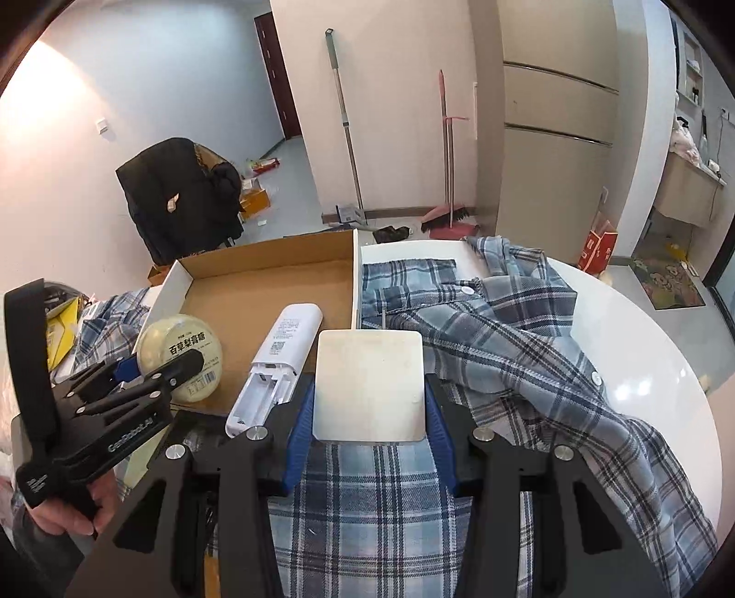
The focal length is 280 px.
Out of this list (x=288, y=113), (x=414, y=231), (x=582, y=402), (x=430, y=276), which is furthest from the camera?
(x=288, y=113)

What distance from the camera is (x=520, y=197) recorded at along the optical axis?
98.1 centimetres

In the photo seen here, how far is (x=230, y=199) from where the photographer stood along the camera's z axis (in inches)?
49.04

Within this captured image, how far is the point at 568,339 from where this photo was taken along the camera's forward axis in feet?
0.59

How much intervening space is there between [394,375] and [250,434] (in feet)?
0.21

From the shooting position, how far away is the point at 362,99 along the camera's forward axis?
1127 mm

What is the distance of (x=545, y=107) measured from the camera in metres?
0.67

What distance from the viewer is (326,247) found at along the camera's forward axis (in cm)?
29.2

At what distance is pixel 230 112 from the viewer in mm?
2268

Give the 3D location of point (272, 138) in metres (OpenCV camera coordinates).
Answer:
(-1.286, -2.319, 3.232)

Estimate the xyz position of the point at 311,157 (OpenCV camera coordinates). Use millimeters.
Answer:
(-308, -846, 1417)

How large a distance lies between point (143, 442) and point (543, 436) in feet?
0.84

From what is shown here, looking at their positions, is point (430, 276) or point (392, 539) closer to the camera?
point (392, 539)

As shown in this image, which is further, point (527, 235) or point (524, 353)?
point (527, 235)

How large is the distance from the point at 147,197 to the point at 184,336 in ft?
4.50

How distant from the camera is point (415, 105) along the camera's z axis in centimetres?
112.2

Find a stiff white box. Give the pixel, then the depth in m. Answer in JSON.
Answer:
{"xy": [370, 384], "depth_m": 0.113}

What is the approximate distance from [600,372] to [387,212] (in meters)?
1.58
